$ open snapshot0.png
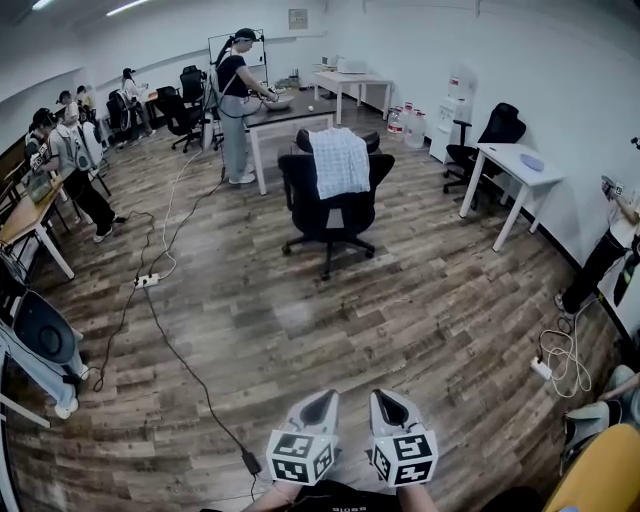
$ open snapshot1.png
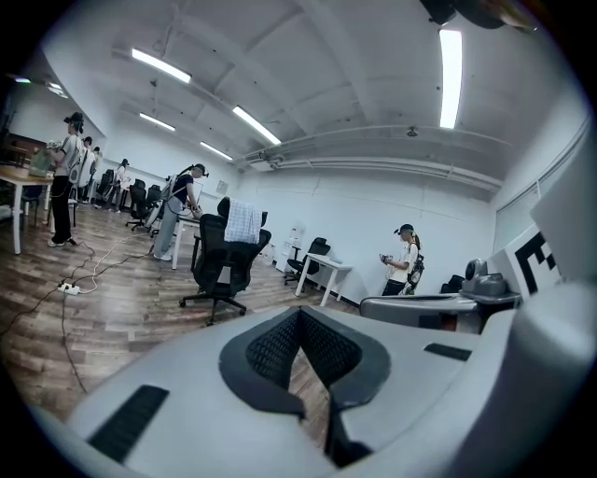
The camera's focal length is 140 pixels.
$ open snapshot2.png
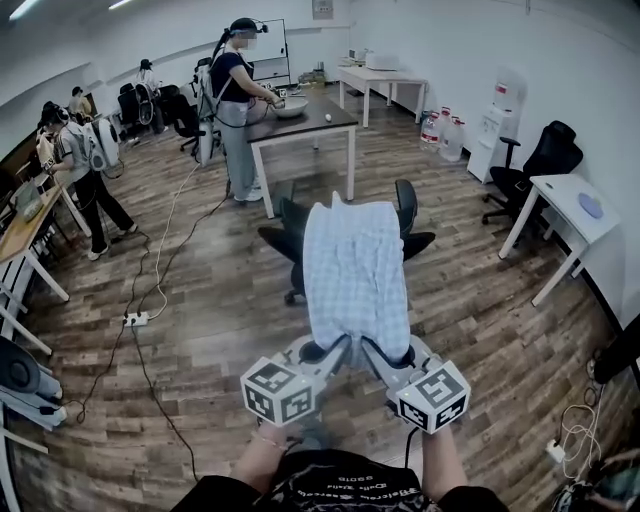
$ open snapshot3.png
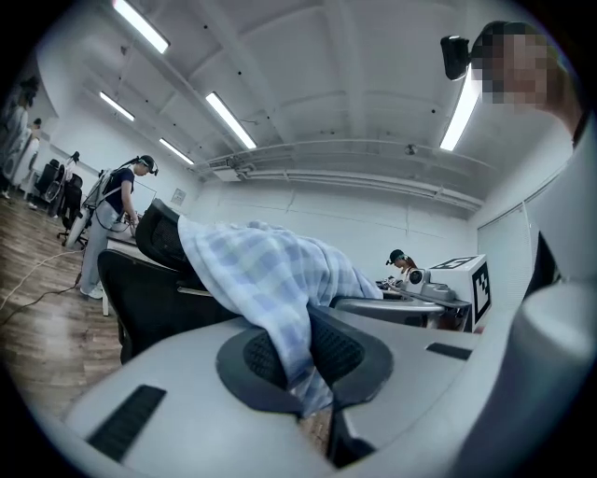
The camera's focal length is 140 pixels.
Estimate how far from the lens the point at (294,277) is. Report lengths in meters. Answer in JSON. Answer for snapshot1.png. {"answer_m": 2.76}
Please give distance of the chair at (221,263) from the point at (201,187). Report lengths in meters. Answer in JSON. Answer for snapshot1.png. {"answer_m": 5.21}
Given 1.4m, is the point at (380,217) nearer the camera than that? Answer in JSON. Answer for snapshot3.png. {"answer": false}
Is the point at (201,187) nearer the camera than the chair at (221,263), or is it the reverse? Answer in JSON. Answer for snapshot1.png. {"answer": "chair at (221,263)"}
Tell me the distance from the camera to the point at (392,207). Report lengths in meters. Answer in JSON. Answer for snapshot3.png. {"answer_m": 2.35}
